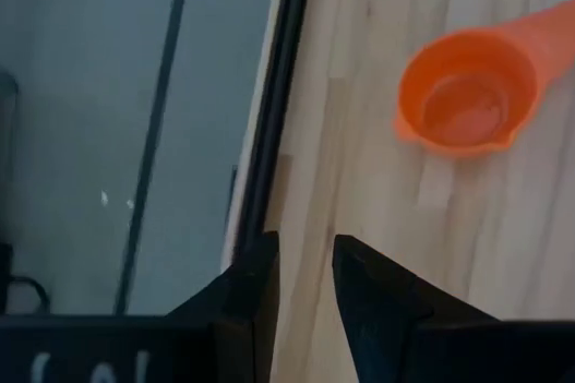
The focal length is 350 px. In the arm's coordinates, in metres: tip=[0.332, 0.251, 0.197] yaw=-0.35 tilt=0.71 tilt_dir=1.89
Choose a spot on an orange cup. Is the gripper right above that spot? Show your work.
Orange cup: at (479, 75)
Where the gripper would land: (411, 254)
Offset right in the image ≈ 0.062 m
Offset up in the image ≈ 0.134 m
Image right, in the arm's axes = (cos(yaw), sin(yaw)) = (cos(-0.35), sin(-0.35)) = (0.939, -0.343)
Image up, in the arm's axes = (-sin(yaw), cos(yaw)) = (0.343, 0.939)
Move = offset right × image right + offset up × image up = 0.062 × (0.939, -0.343) + 0.134 × (0.343, 0.939) = (0.104, 0.105) m
New position = tip + move = (0.332, 0.251) + (0.104, 0.105) = (0.436, 0.356) m
Distance to move = √(0.104² + 0.105²) = 0.148 m
Lined up (within 0.02 m)? 0.148 ≥ 0.02, so no
